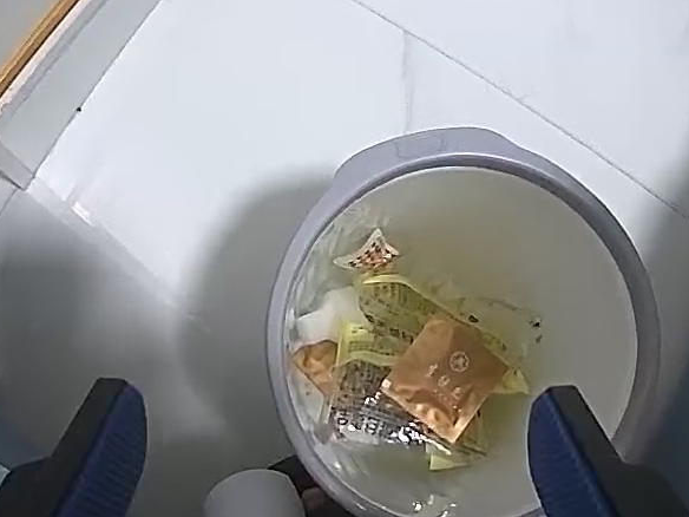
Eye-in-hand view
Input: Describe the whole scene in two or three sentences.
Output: A round bin with a grey rim stands on a pale tiled floor, seen from above. Inside it are several crumpled wrappers, including yellow printed ones and a shiny copper-orange packet. Two dark gripper fingers with blue ridged pads show at the lower edges of the view.
Input: How far is the orange packet @ (443, 371) away from the round grey waste bin @ (643, 324), in cm?
Output: 15.4
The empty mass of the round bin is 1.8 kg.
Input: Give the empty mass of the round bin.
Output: 1.8 kg
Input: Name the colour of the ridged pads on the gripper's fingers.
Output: Dark blue
Input: From this photo, how wide is the orange packet @ (443, 371), in cm?
Output: 6.4
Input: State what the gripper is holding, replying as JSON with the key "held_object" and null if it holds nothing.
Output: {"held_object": null}
Input: Which one is less deep in the scene, the orange packet @ (443, 371) or the round grey waste bin @ (643, 324)?
Output: round grey waste bin
